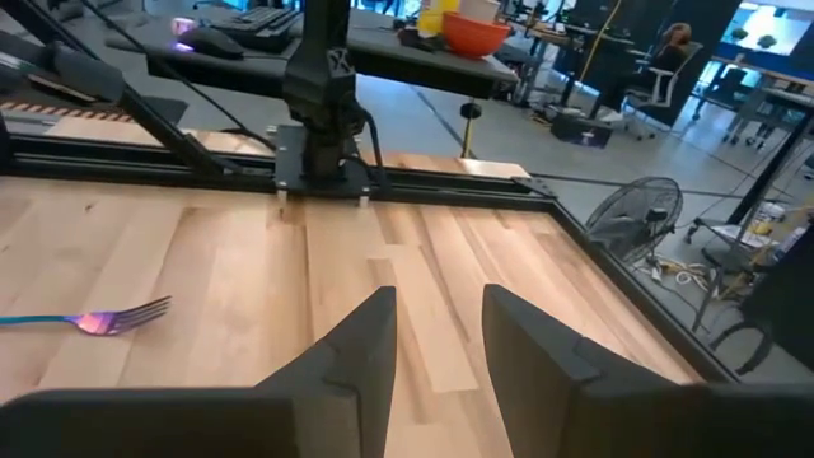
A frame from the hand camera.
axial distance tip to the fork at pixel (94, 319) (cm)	18
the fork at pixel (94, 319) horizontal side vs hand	left
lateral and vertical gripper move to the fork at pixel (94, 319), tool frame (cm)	left 25, then down 12
